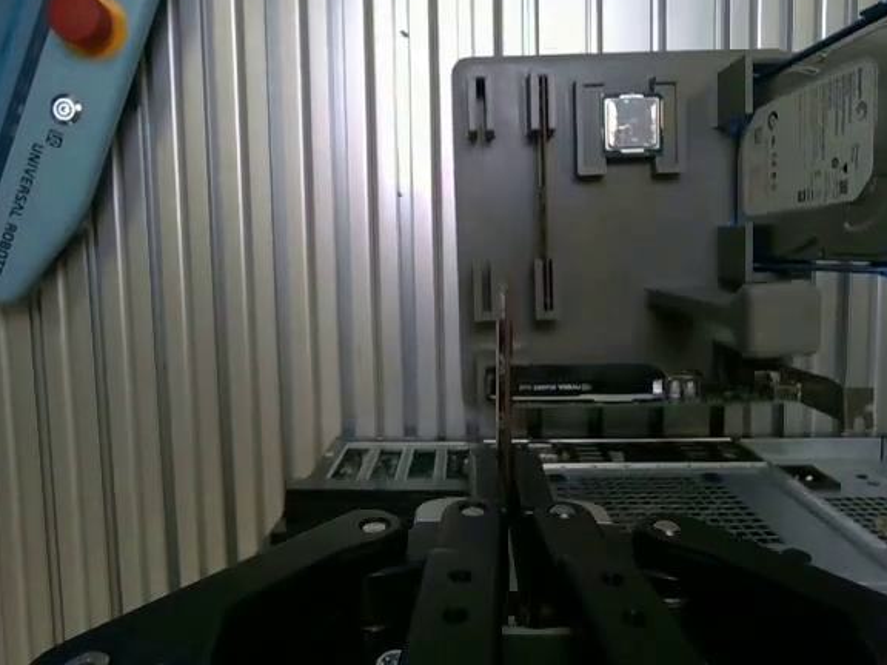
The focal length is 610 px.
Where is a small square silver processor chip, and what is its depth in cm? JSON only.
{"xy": [632, 122], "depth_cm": 35.3}
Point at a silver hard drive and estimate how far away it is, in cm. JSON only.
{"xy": [829, 134], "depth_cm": 27.6}
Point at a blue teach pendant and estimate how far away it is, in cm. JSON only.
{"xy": [42, 80], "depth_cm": 33.8}
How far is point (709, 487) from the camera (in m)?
0.31
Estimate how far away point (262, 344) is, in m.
0.39
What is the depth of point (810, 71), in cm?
28.9
